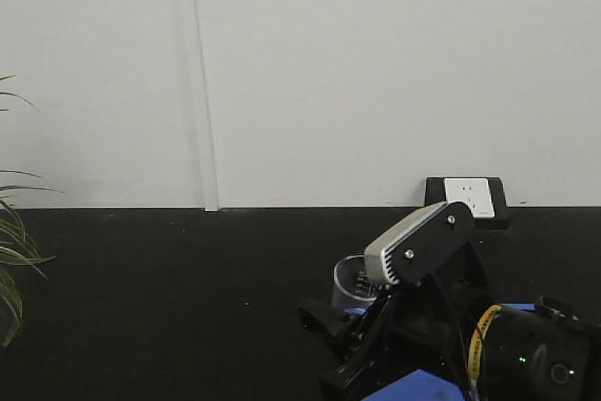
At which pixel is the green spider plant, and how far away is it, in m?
(15, 233), 0.858 m
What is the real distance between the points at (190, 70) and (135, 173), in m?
0.253
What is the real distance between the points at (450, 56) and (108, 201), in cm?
73.8
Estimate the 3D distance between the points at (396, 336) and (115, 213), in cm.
84.6
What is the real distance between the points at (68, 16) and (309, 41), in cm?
42.3
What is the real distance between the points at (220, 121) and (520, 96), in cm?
56.9
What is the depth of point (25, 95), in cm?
96.2
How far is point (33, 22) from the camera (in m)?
0.902
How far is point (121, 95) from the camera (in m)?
0.974
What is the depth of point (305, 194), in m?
1.058
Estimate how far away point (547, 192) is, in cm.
106.8
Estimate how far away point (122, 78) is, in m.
0.959
